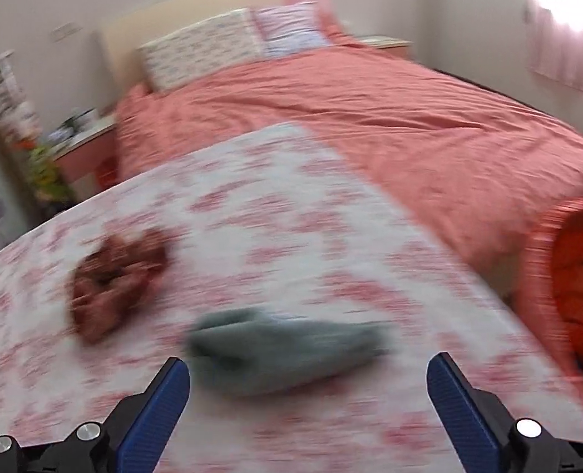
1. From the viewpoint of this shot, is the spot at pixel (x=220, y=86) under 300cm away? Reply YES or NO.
YES
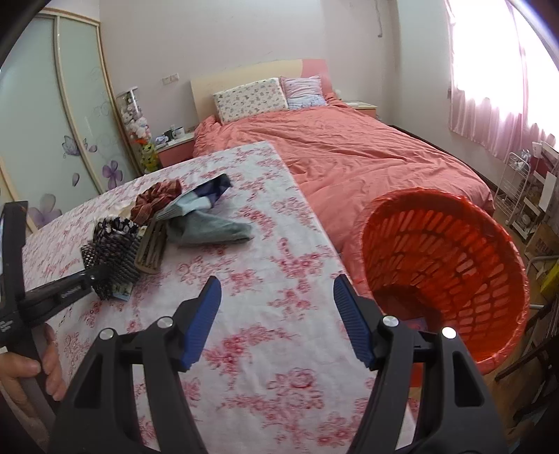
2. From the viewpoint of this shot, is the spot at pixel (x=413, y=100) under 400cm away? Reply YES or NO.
YES
